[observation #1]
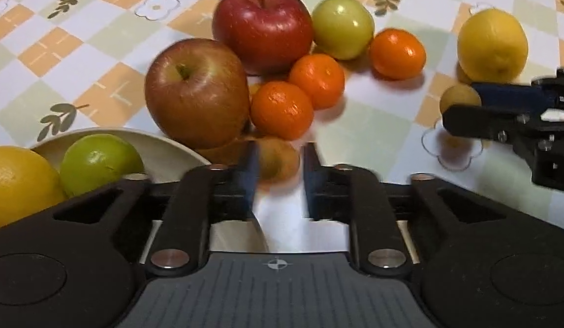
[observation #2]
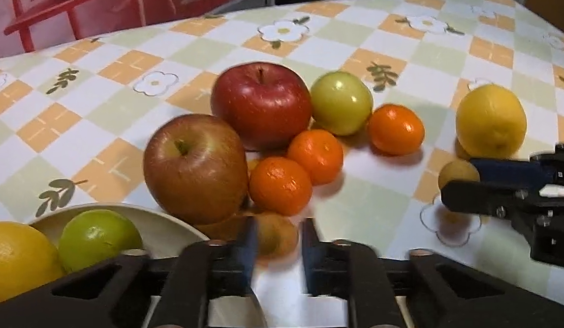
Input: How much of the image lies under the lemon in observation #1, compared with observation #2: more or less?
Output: more
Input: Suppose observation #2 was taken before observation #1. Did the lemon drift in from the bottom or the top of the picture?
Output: the bottom
